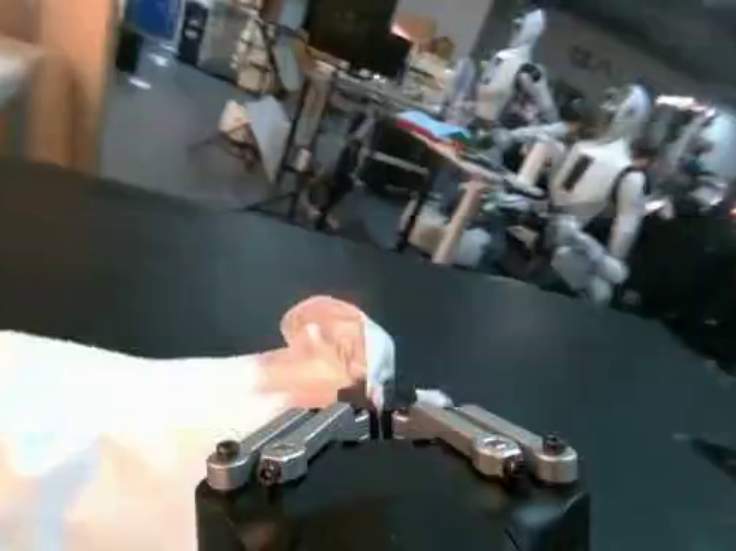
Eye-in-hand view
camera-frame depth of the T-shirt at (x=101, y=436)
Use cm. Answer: 26.3 cm
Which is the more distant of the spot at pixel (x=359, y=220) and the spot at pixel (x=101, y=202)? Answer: The spot at pixel (x=359, y=220)
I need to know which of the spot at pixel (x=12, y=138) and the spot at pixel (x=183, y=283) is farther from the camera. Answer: The spot at pixel (x=12, y=138)
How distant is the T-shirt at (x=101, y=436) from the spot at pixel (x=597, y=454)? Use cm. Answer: 42.1 cm
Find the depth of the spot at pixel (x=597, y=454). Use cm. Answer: 46.7 cm
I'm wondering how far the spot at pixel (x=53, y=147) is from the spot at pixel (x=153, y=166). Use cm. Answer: 205.4 cm
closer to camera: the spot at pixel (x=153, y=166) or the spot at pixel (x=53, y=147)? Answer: The spot at pixel (x=53, y=147)
